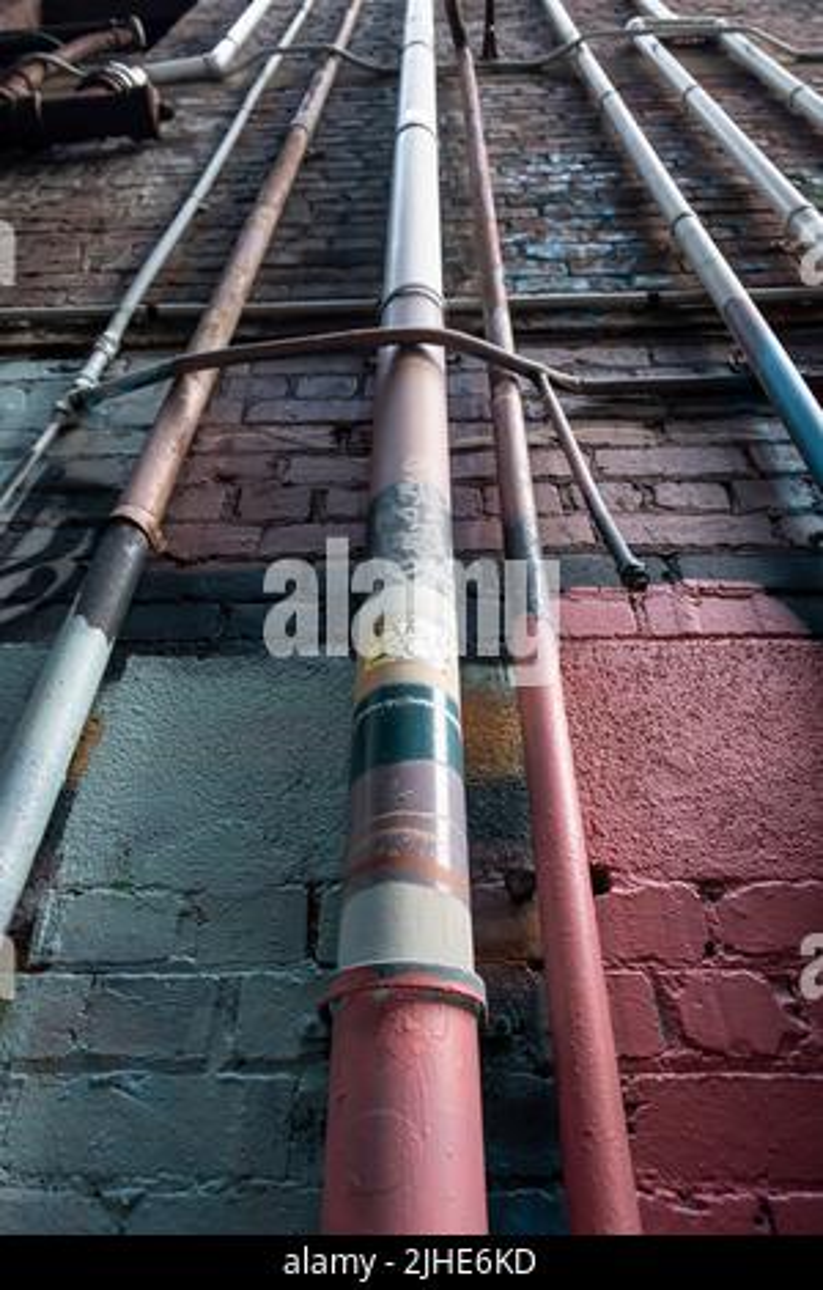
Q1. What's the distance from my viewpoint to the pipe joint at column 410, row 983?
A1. The depth is 0.957 meters.

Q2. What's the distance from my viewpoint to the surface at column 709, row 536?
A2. The depth is 1.582 meters.

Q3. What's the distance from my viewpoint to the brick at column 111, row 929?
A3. The depth is 1.207 meters.

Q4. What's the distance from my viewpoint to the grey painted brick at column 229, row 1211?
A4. The depth is 1.038 meters.

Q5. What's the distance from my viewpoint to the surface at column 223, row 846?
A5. The depth is 1.263 meters.

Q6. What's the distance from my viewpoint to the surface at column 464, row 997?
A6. The depth is 0.971 meters.

